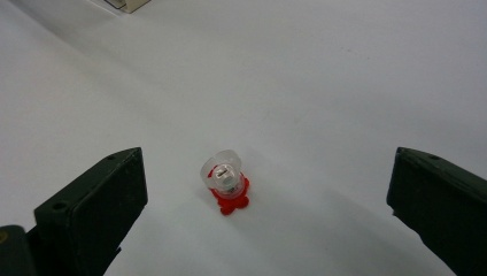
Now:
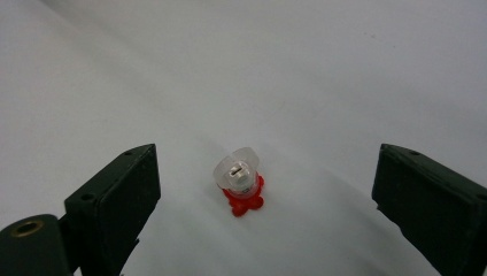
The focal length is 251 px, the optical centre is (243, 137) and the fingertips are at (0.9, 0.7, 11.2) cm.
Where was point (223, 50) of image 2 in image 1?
[214, 68]
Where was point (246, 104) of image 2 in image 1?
[234, 114]
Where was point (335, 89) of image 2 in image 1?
[317, 98]
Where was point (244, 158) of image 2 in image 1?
[227, 160]
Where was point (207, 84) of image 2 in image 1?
[199, 98]
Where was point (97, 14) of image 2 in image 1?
[102, 42]
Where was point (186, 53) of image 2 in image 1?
[181, 72]
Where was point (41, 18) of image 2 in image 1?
[54, 49]
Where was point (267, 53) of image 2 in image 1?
[253, 69]
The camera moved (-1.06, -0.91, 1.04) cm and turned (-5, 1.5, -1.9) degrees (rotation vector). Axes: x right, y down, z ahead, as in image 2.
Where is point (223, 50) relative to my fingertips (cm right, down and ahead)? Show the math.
Same point in image 1: (214, 68)
Lens distortion: small
Without the rotation = (214, 68) rotated by (5, -1.5, 1.9) degrees = (209, 42)
Disparity in x = 209 - 223 = -14 px
Pixels from centre = 209 - 243 = -34 px
Depth = (focal length × move right - pixels from centre × move ahead) / disparity = (251 × (-1.06) - (-34) × 1.04) / (-14) = (-266.06 - (-35.36)) / (-14) = -230.7 / (-14) = 16.5 cm
Right of the camera = (x - centre x) × depth / focal length = (223 - 243) × 16.5 / 251 = -1.3 cm
Down from the camera = (y - centre y) × depth / focal length = (50 - 137) × 16.5 / 251 = -5.7 cm
From the fingertips = (right, down, depth) - fingertips = (-1.3, -5.7, 16.5) - (0.9, 0.7, 11.2) = (-2.2, -6.4, 5.3) cm
Would closing now pinch that exact spot? no
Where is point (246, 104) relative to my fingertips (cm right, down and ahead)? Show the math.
Same point in image 1: (234, 114)
Lens distortion: small
Without the rotation = (234, 114) rotated by (5, -1.5, 1.9) degrees = (228, 91)
Disparity in x = 228 - 246 = -18 px
Pixels from centre = 228 - 243 = -15 px
Depth = (focal length × move right - pixels from centre × move ahead) / disparity = (251 × (-1.06) - (-15) × 1.04) / (-18) = (-266.06 - (-15.6)) / (-18) = -250.46 / (-18) = 13.9 cm
Right of the camera = (x - centre x) × depth / focal length = (246 - 243) × 13.9 / 251 = 0.2 cm
Down from the camera = (y - centre y) × depth / focal length = (104 - 137) × 13.9 / 251 = -1.8 cm
From the fingertips = (right, down, depth) - fingertips = (0.2, -1.8, 13.9) - (0.9, 0.7, 11.2) = (-0.7, -2.5, 2.7) cm
Would closing now pinch that exact spot? no
